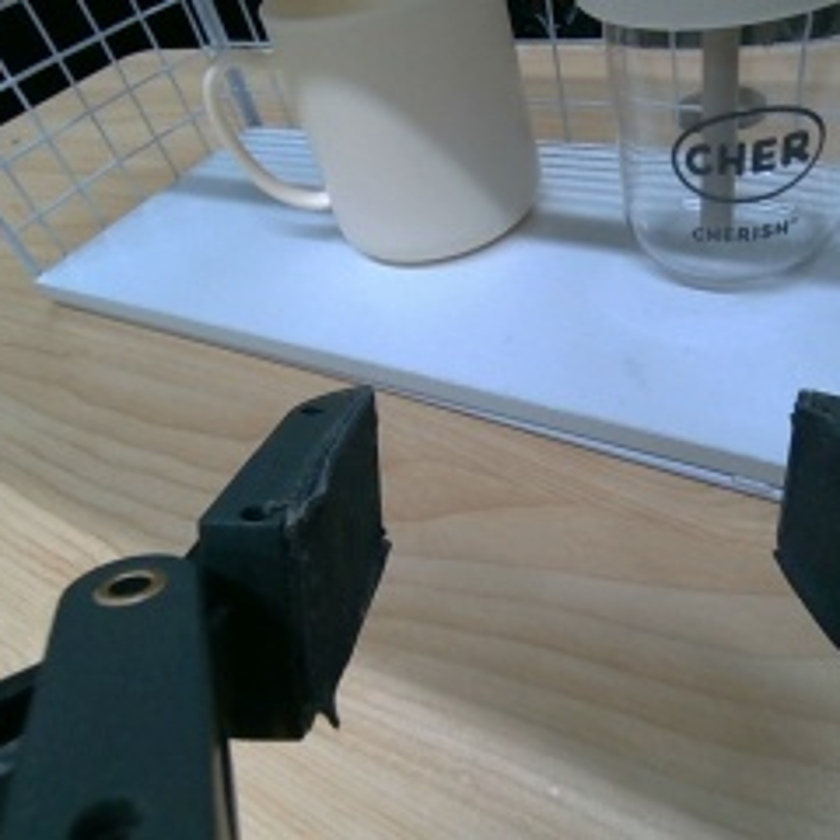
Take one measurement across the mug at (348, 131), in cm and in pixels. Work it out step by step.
Physical size: about 12.0 cm
Endpoints: (215, 131), (530, 131)
Apparent size = 530 - 215 = 315 px
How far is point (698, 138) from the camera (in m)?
0.206
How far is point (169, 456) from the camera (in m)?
0.269
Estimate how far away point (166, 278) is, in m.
0.328
